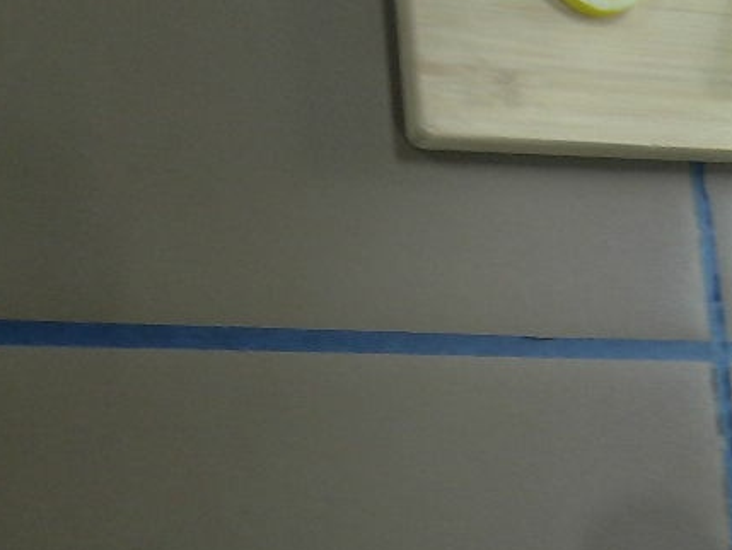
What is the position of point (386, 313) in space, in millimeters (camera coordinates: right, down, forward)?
(10, 18, 372)

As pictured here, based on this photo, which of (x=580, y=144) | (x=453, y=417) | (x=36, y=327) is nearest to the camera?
(x=36, y=327)

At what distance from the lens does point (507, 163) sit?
39.7cm

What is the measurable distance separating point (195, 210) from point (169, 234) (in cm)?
1.6

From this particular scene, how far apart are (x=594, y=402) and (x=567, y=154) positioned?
125 millimetres

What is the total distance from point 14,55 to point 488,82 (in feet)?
0.719

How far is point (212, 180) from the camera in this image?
36.7 cm

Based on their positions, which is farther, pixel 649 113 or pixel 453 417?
pixel 649 113

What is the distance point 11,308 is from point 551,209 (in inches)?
10.01

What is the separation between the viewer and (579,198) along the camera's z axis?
0.400 metres

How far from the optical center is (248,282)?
362 millimetres

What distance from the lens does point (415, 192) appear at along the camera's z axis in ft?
1.265

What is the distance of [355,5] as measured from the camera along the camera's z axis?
398mm

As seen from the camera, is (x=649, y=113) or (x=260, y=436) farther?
(x=649, y=113)

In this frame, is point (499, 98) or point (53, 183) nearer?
point (53, 183)

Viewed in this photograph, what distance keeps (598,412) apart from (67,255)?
0.837ft

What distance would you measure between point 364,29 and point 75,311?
0.192 metres

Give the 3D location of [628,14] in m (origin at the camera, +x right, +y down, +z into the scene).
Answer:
(0.137, -0.136, 0.410)

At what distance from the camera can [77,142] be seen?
1.173ft

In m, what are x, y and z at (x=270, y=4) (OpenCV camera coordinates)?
(-0.046, -0.132, 0.389)

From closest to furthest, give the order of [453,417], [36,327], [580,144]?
[36,327], [453,417], [580,144]

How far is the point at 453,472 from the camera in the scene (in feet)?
1.191

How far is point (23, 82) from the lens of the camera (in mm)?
357
